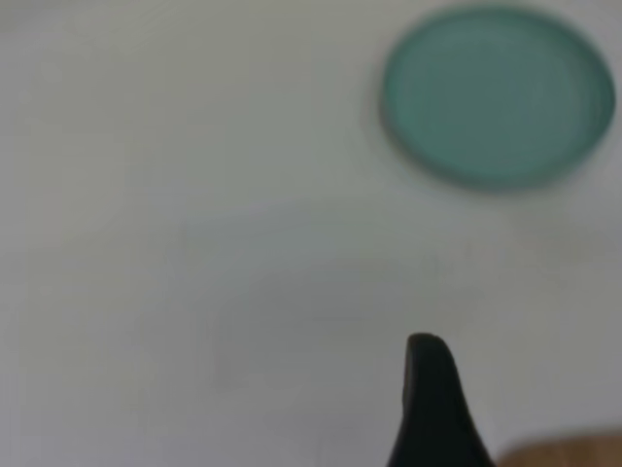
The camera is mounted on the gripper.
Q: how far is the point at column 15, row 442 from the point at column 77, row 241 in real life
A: It's about 16.3cm.
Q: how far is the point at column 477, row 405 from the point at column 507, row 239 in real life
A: It's about 13.6cm.
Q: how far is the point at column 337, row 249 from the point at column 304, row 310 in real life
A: It's about 5.9cm.
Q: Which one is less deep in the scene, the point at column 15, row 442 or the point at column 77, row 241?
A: the point at column 15, row 442
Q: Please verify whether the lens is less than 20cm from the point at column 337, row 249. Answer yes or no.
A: No
